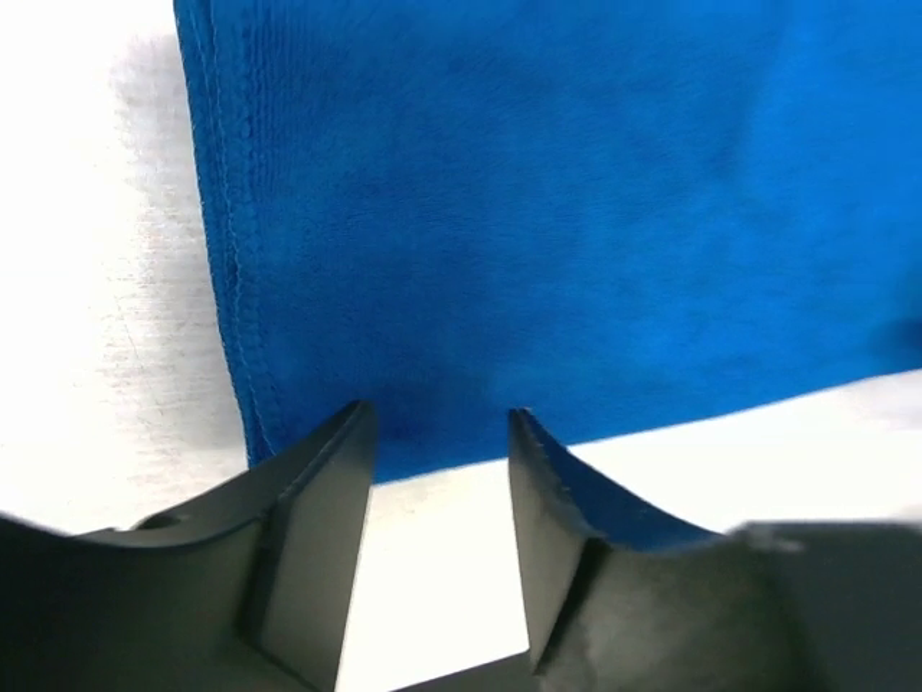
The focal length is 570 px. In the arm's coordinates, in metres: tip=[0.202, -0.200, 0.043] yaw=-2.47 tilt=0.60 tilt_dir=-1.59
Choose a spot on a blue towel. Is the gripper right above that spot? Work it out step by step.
Blue towel: pixel (615, 216)
Going straight down, the gripper lands at: (411, 380)
Offset right in the image ≈ 0.064 m
Offset up in the image ≈ 0.044 m
Image right, in the arm's axes = (cos(yaw), sin(yaw)) = (cos(-2.47), sin(-2.47)) = (-0.783, -0.622)
Image up, in the arm's axes = (-sin(yaw), cos(yaw)) = (0.622, -0.783)
Move = offset right · image right + offset up · image up = 0.064 · (-0.783, -0.622) + 0.044 · (0.622, -0.783) = (-0.023, -0.074) m
Goal = tip + move = (0.202, -0.200) + (-0.023, -0.074) = (0.179, -0.274) m
Distance to move = √((-0.023)² + (-0.074)²) = 0.077 m
Lined up (within 0.02 m)? 0.077 ≥ 0.02, so no
